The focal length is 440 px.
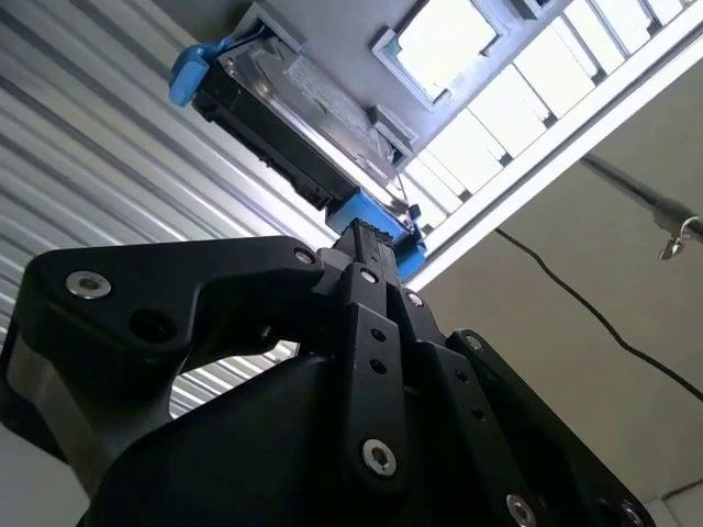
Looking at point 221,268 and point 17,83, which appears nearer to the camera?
point 221,268

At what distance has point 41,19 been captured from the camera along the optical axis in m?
0.29

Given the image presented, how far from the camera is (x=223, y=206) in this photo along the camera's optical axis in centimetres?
35.8

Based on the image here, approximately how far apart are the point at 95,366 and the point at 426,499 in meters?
0.06

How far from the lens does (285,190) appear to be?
0.35 m

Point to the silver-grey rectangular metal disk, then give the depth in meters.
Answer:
(294, 100), 0.181 meters

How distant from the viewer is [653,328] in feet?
3.68

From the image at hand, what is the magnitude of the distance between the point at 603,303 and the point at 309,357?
1176mm

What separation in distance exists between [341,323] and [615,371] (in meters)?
1.51

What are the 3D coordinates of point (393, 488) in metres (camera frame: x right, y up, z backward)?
(0.006, -0.032, -0.062)

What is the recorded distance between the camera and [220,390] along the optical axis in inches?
18.32

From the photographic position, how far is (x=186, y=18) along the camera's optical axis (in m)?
0.29

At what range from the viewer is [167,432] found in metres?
0.06

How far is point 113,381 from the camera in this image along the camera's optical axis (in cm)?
6.8

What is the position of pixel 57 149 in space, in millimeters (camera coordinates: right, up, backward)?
(-226, 87, -334)

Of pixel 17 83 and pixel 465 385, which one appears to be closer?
pixel 465 385

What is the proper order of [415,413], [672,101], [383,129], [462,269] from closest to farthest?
[415,413] < [383,129] < [672,101] < [462,269]
